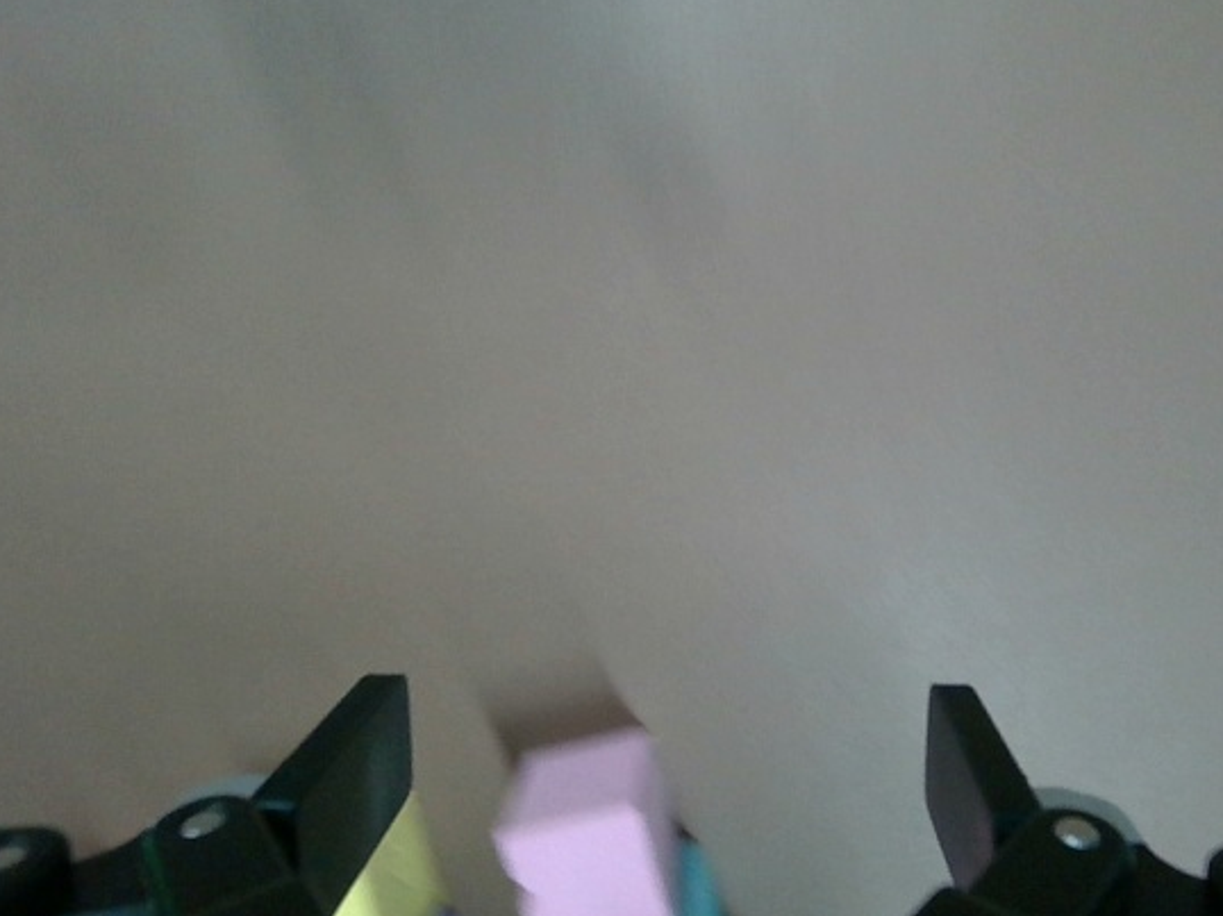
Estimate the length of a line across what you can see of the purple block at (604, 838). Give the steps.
Physical size ≈ 7.5 cm
Edges: (504, 861), (670, 824)
Size in pixels = √((670 - 504)² + (861 - 824)²) = 170 px
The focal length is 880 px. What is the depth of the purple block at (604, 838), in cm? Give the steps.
Distance from the camera = focal length · physical size / size in pixels = 880 · 7.5 / 170 = 38.8 cm
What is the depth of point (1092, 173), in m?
0.384
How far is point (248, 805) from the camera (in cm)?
10.9
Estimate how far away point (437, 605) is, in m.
0.411
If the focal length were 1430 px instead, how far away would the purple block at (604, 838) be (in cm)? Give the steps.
Distance from the camera = focal length · physical size / size in pixels = 1430 · 7.5 / 170 = 63.1 cm
